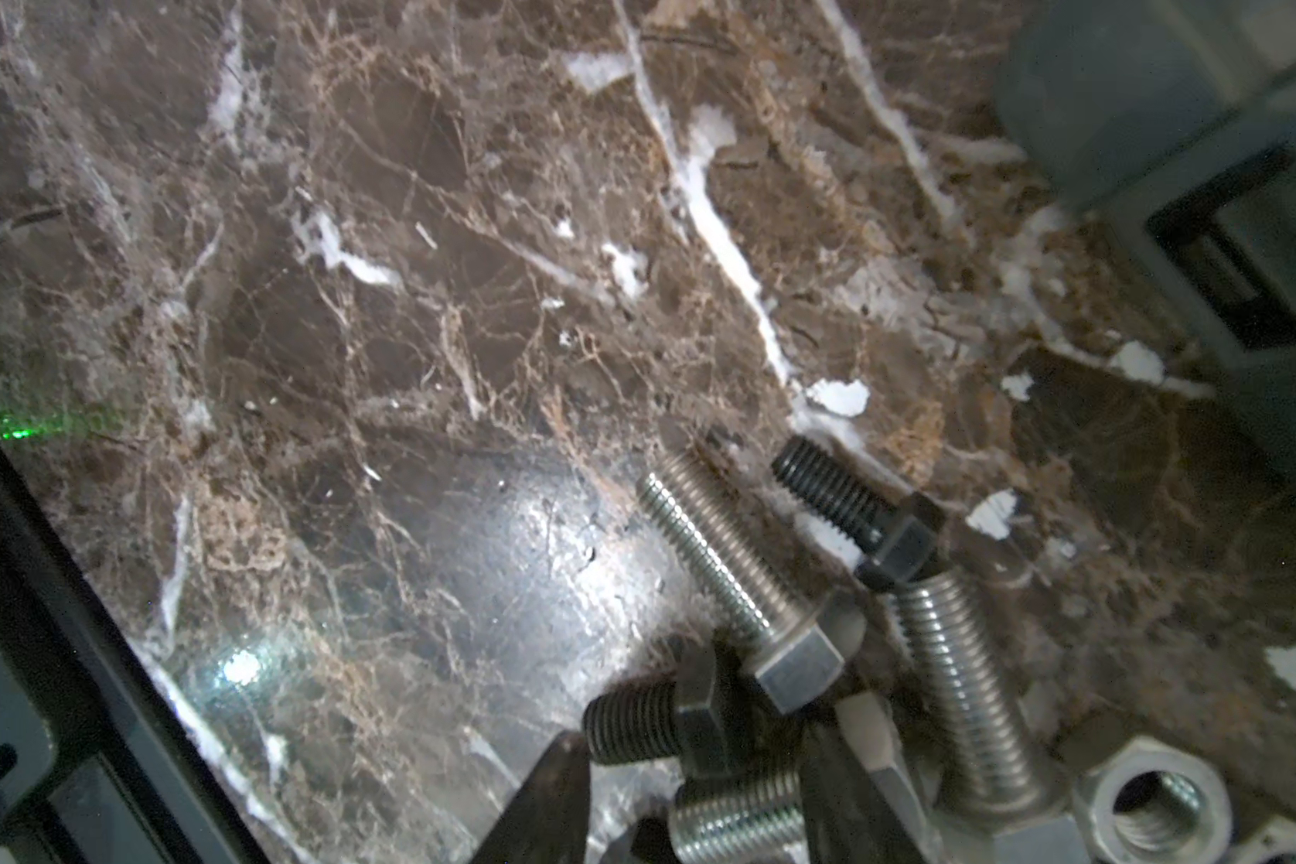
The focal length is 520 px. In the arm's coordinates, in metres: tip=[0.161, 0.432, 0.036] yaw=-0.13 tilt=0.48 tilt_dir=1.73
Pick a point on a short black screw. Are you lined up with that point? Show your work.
Short black screw: at (659, 724)
Going straight down, the gripper lands at: (694, 741)
Error right in the picture ~ -0.007 m
Error up in the picture ~ 0.000 m
Picture right, in the arm's axes = (cos(yaw), sin(yaw)) = (cos(-0.13), sin(-0.13)) = (0.992, -0.130)
Picture up, in the arm's axes = (-sin(yaw), cos(yaw)) = (0.130, 0.992)
Move = error right * picture right + error up * picture up = -0.007 * (0.992, -0.130) + 0.000 * (0.130, 0.992) = (-0.007, 0.001) m
Goal = tip + move = (0.161, 0.432) + (-0.007, 0.001) = (0.154, 0.433) m
Distance to move = sqrt((-0.007)**2 + 0.001**2) = 0.007 m
Lined up (within 0.02 m)? 0.007 < 0.02, so yes
